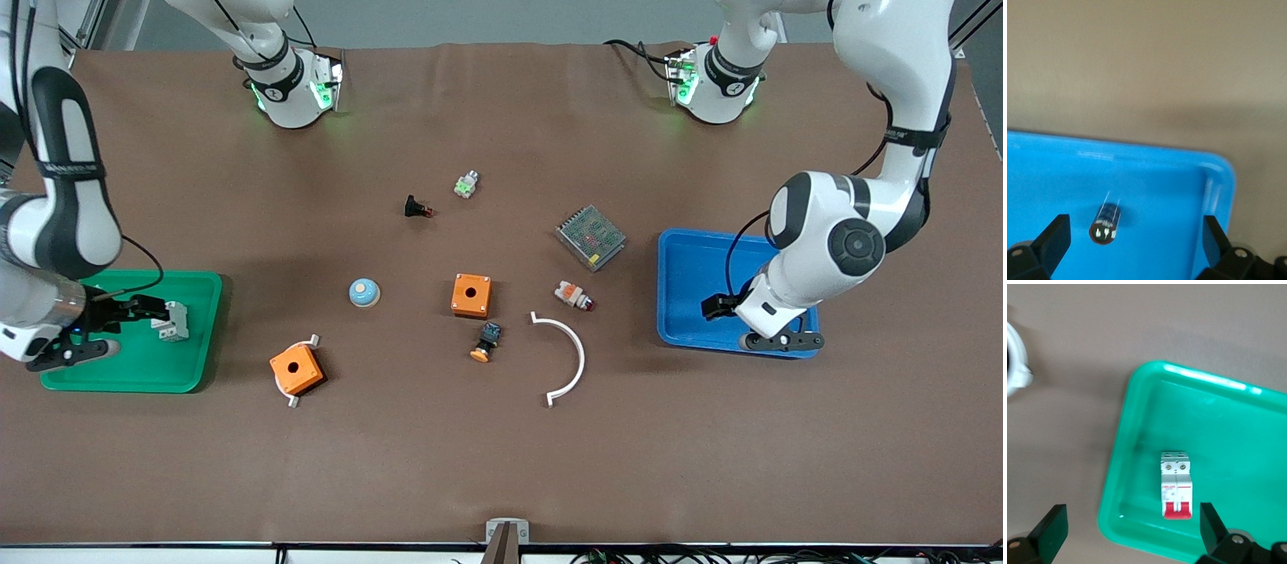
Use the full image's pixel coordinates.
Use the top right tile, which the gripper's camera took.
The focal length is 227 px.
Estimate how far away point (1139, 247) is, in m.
0.307
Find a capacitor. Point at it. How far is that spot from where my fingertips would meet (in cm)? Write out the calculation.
Where the fingertips would meet: pixel (1136, 227), depth ≈ 16.4 cm
Capacitor: pixel (1106, 223), depth ≈ 24.8 cm
Forward = object depth - fingertip depth = 24.8 - 16.4 = 8.4 cm
Right of the fingertips ≈ -3.8 cm
Down from the fingertips ≈ 2.7 cm
Straight-line distance = √(forward² + right² + down²) = √(8.4² + (-3.8)² + 2.7²) = 9.6 cm
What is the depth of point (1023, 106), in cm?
27.3
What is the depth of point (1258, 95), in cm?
27.5
